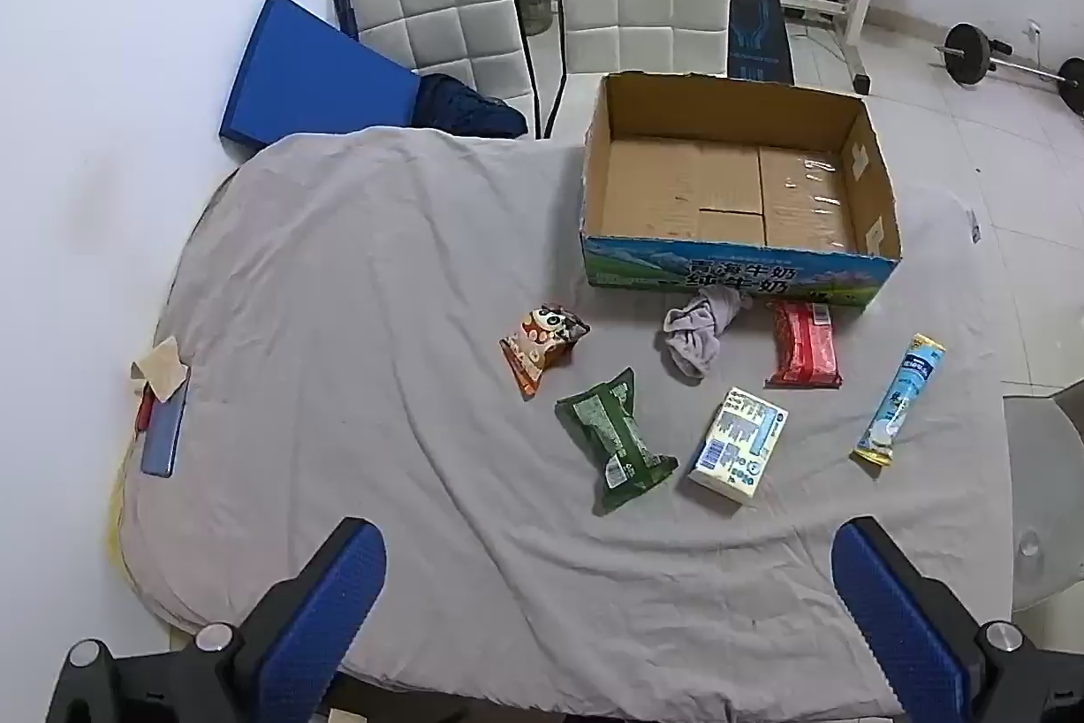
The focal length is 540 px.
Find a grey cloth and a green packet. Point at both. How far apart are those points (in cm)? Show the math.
Grey cloth: pixel (355, 277), depth: about 60.6 cm
Green packet: pixel (601, 413), depth: about 50.1 cm
Gap in the image plane: about 33.8 cm
Depth gap = 60.6 - 50.1 = 10.5 cm
Distance = sqrt(gap in the image plane^2 + depth gap^2) = sqrt(33.8^2 + 10.5^2) = 35.4 cm
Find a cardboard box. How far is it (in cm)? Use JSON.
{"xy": [762, 189], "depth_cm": 63.0}
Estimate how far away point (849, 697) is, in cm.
40.3
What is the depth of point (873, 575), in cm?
9.3
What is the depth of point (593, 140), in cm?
55.8
